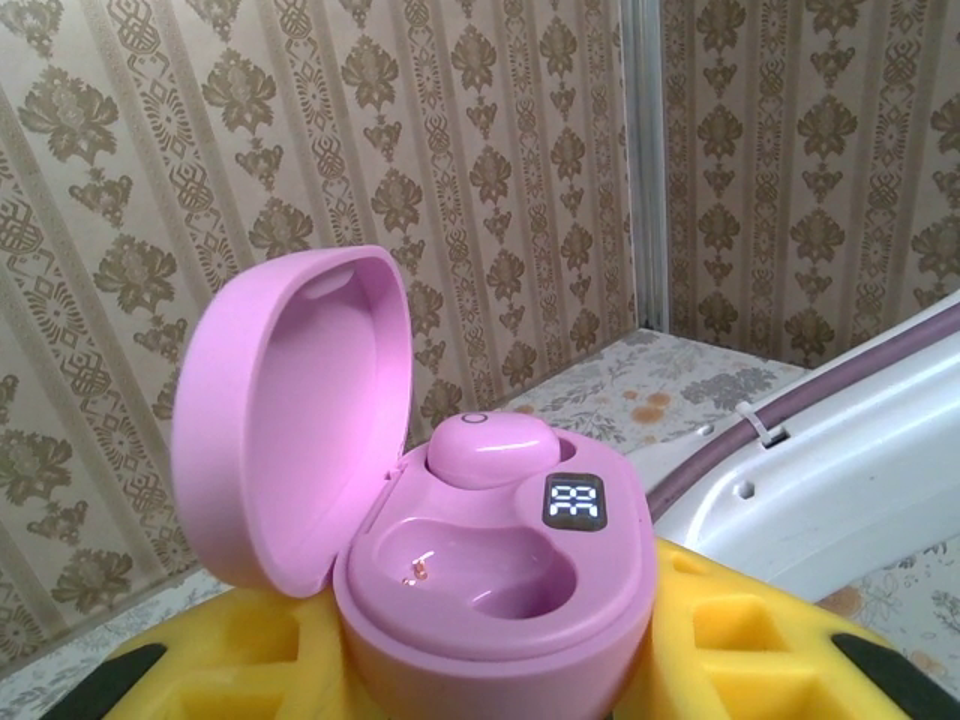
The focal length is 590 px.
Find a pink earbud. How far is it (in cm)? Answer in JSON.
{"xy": [488, 447], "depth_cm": 8.8}
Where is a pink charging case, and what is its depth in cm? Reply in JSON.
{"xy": [495, 602], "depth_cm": 7.2}
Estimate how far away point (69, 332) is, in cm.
51.5
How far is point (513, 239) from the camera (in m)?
0.803
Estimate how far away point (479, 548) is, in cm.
7.6
